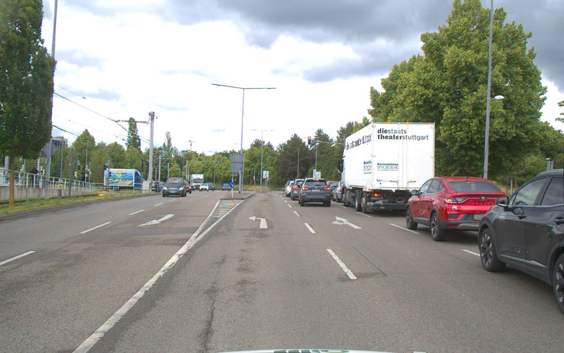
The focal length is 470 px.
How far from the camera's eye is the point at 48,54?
19.9 metres

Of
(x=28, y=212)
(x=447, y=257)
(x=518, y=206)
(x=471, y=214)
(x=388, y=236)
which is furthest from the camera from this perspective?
(x=28, y=212)

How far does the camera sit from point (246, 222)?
16.2 metres

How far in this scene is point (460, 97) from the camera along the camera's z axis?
29.7m

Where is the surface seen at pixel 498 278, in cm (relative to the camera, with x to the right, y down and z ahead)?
(328, 154, 734)

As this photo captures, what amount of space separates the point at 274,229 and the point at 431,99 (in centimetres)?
1736

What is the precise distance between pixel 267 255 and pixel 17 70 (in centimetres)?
1422

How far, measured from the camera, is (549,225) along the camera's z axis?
596 cm

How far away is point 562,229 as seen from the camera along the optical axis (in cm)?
566

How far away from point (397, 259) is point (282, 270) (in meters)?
2.43

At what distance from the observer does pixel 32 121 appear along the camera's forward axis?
61.4ft

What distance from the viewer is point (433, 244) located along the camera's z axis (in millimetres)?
10895

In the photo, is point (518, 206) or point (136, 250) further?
point (136, 250)

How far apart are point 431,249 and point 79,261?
23.1 feet

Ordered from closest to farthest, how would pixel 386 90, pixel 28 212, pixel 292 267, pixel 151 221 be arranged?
1. pixel 292 267
2. pixel 151 221
3. pixel 28 212
4. pixel 386 90

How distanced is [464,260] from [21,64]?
17.8 meters

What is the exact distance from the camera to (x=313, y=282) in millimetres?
7118

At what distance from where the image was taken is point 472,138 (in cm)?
2661

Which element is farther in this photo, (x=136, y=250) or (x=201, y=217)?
(x=201, y=217)

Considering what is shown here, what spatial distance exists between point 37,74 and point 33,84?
32.1 inches

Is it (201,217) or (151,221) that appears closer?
(151,221)

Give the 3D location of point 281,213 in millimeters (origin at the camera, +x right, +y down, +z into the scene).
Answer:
(-207, 1664, 20727)

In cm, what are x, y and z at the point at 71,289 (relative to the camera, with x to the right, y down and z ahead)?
(-291, 148, 641)
